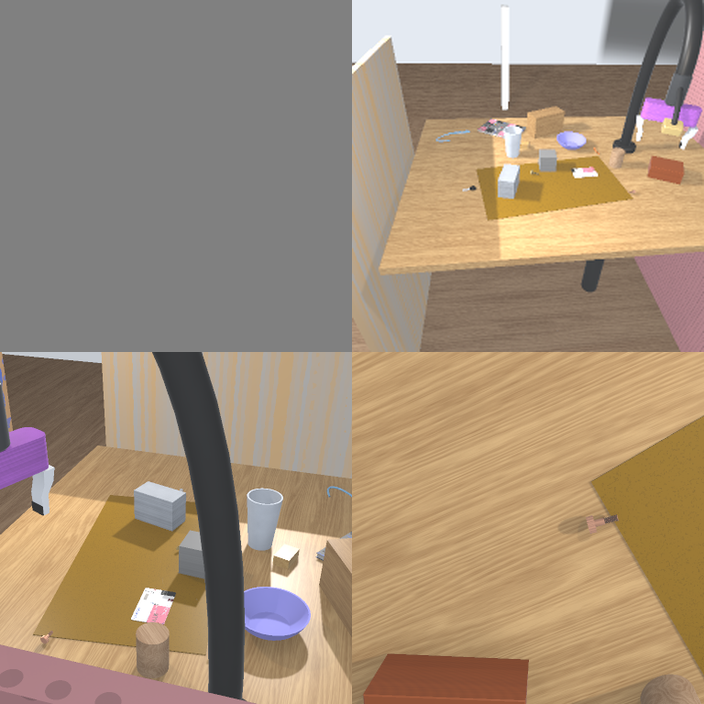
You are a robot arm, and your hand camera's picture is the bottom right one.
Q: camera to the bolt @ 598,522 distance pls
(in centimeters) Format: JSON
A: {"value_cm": 27.9}
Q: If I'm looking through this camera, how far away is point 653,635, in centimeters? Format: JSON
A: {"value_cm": 31.6}
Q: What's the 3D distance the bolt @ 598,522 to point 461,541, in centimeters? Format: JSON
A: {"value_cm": 9.8}
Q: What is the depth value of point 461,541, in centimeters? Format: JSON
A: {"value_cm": 29.9}
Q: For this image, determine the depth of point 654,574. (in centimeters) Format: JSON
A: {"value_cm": 29.8}
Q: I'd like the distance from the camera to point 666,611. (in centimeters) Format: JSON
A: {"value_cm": 30.9}
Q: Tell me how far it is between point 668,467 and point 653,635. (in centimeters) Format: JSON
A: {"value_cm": 13.3}
